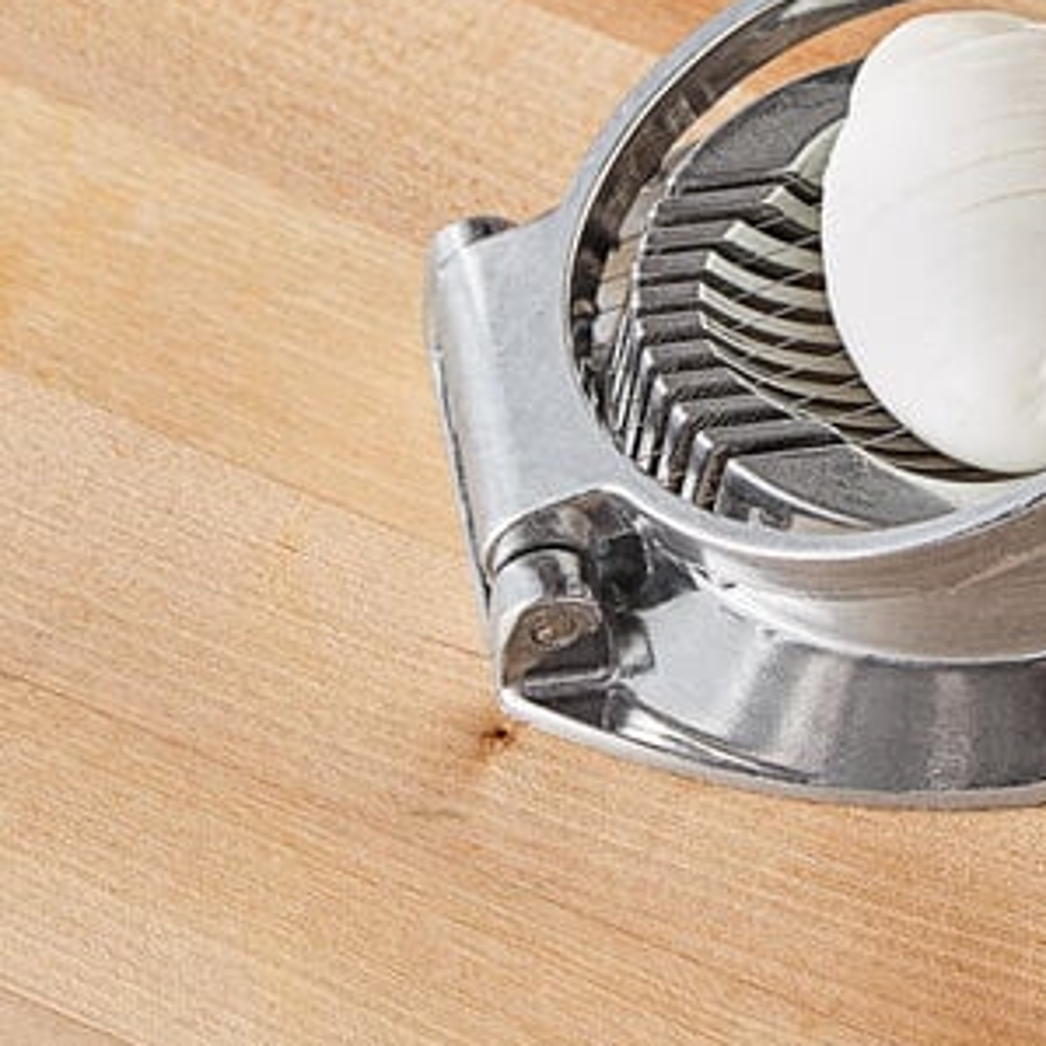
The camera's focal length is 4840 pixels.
Taking depth into account, the hard boiled egg at pixel (1009, 236) and point (509, 890) are 102 millimetres apart.
The distance from point (19, 456) to the egg slicer at pixel (848, 526) is 115 millimetres.
From where the picture was taken, the egg slicer at pixel (848, 526) is about 595 millimetres away.
The scene depth at the hard boiled egg at pixel (1009, 236) is 585 millimetres.
As the crow flies, the slicer base at pixel (1019, 701) to point (694, 285) is 67 millimetres.
